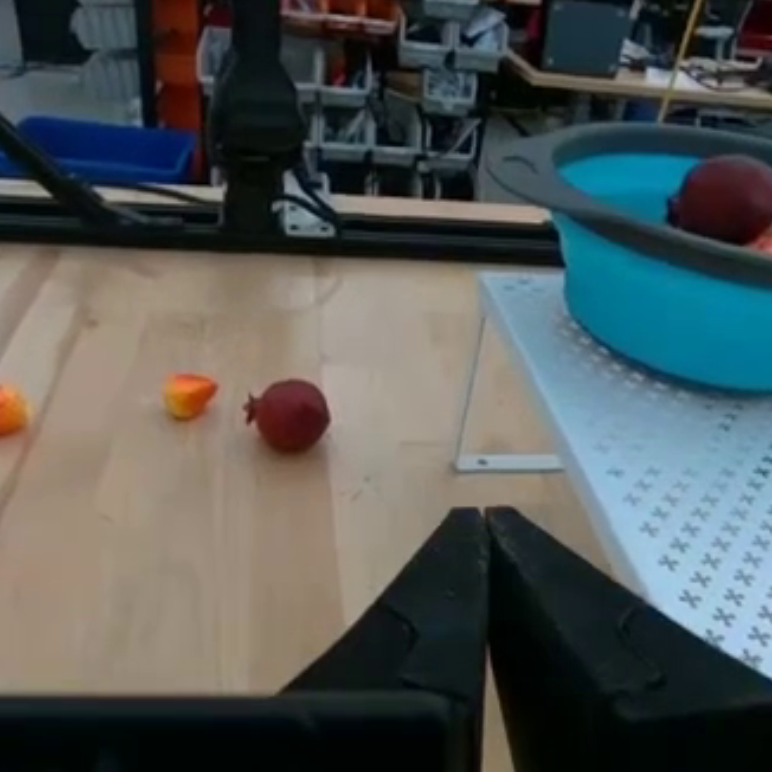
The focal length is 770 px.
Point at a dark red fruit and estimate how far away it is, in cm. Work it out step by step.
Pixel: (290, 410)
Edge pixels: (264, 439), (315, 387)
Size in the image = sqrt((315 - 264)^2 + (439 - 387)^2) = 73 px
True size ≈ 4.7 cm
Depth = focal length * true size / size in the image = 770 * 4.7 / 73 = 49.6 cm
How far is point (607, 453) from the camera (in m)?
0.310
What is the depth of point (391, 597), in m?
0.076
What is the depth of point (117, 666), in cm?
36.1
